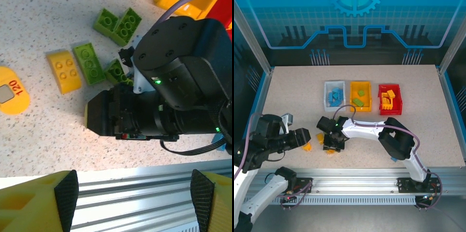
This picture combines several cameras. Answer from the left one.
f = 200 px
how far left-right is the green brick near [89, 62] relative to the hand
Reply in plain English.
=> It comes to 7.5 centimetres left.
Along the tool's pointing axis, how far past the tip is the green brick near [89, 62]? Reply in plain English.
=> Estimated 25.8 centimetres.
